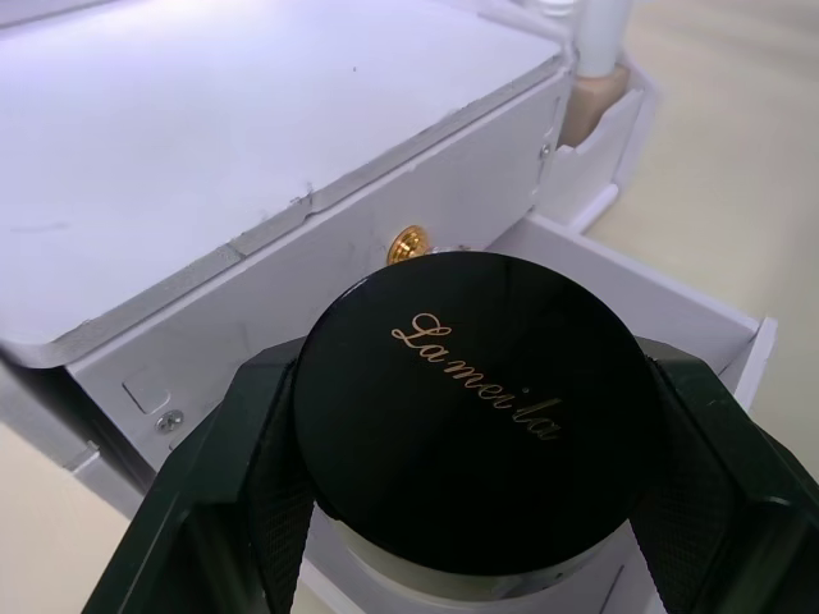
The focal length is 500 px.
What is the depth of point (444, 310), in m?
0.077
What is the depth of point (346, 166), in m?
0.105
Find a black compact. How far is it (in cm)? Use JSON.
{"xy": [467, 412], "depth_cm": 6.8}
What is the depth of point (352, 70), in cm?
13.8
